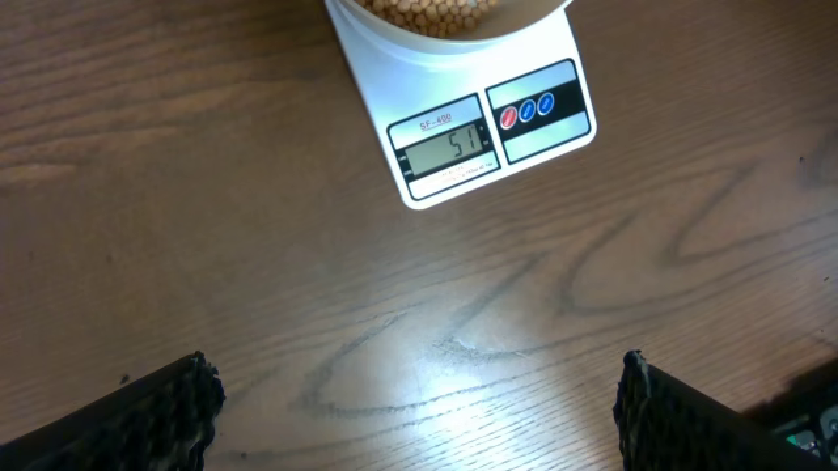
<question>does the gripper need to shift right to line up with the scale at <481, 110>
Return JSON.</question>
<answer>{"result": true}</answer>
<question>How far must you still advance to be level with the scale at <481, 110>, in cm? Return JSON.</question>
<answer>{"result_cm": 22.9}</answer>
